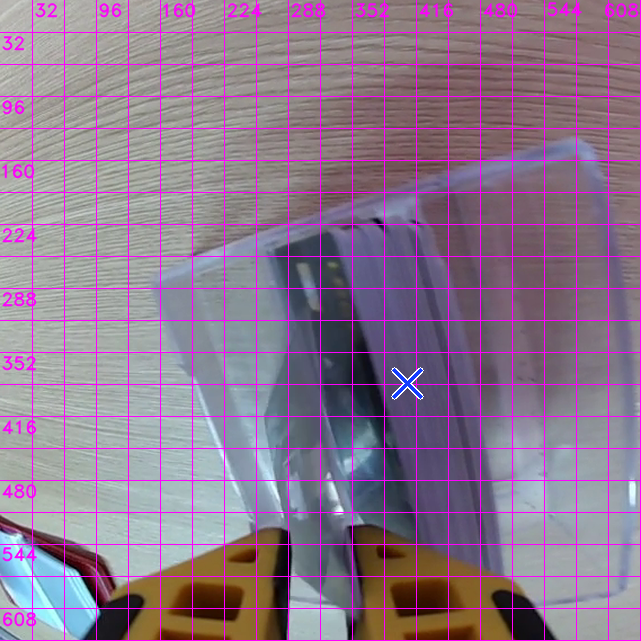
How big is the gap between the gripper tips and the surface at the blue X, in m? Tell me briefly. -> Approximately 0.039 m.
